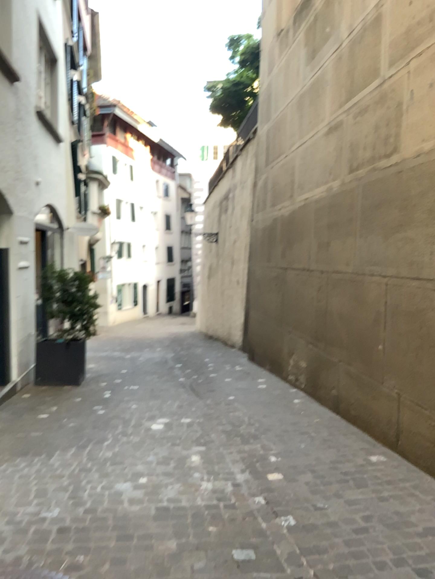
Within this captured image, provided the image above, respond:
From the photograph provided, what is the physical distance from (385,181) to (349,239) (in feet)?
2.85

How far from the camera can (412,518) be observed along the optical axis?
2701 mm

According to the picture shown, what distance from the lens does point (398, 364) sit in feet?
12.4

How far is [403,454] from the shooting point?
12.0 feet

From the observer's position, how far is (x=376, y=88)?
4.28m

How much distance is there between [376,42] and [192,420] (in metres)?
3.86

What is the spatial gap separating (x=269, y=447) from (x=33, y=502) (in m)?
1.84

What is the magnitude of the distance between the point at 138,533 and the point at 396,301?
2508mm

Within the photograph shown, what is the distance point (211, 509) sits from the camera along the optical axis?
285 centimetres

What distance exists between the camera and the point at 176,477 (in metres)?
3.29

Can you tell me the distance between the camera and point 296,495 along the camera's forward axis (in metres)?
3.04

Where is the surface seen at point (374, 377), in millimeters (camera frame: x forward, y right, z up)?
(4230, 1370, -825)

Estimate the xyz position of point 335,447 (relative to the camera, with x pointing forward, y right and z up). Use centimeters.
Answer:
(387, 95, -132)

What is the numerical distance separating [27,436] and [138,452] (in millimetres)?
1012

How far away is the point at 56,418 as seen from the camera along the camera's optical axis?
15.0ft

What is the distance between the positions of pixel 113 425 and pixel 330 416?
2138mm

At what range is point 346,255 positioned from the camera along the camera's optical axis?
4879 mm

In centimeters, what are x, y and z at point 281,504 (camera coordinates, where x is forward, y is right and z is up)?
(292, 39, -133)
